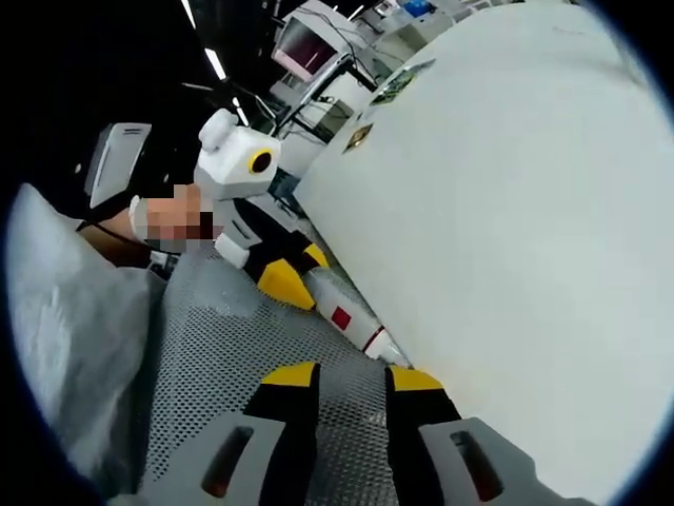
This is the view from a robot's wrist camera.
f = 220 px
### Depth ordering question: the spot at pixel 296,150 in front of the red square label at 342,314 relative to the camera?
No

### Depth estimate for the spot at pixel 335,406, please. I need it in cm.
12.7 cm

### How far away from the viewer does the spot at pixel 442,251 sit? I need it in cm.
14.1 cm

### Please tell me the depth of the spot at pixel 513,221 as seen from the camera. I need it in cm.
10.8 cm

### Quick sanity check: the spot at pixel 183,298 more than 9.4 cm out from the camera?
Yes

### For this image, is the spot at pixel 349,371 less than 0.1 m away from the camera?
No

